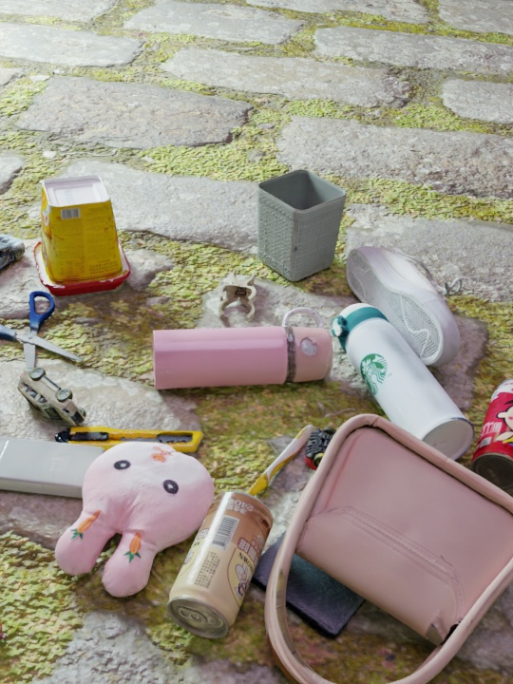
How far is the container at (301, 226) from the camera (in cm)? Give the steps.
Edges: (295, 170), (295, 281)
True span across the view ≈ 14.8 cm
Span in pixels = 281 − 170 = 111 px
Focal length ≈ 870 px
Distance from the camera = focal length × true span ÷ span in pixels = 870 × 14.8 ÷ 111 = 116.0 cm
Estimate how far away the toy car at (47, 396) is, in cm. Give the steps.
Edges: (21, 374), (82, 424)
True span across the view ≈ 8.3 cm
Span in pixels = √((82 − 21)² + (424 − 374)²) = 79 px
Distance from the camera = focal length × true span ÷ span in pixels = 870 × 8.3 ÷ 79 = 91.4 cm
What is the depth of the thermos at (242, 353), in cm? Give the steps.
Edges: (152, 357), (332, 342)
True span across the view ≈ 20.1 cm
Span in pixels = √((332 − 152)² + (357 − 342)²) = 181 px
Distance from the camera = focal length × true span ÷ span in pixels = 870 × 20.1 ÷ 181 = 96.6 cm
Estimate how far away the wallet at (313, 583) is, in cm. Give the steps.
Edges: (262, 555), (348, 622)
True span across the view ≈ 9.8 cm
Span in pixels = √((348 − 262)² + (622 − 555)²) = 109 px
Distance from the camera = focal length × true span ÷ span in pixels = 870 × 9.8 ÷ 109 = 78.2 cm
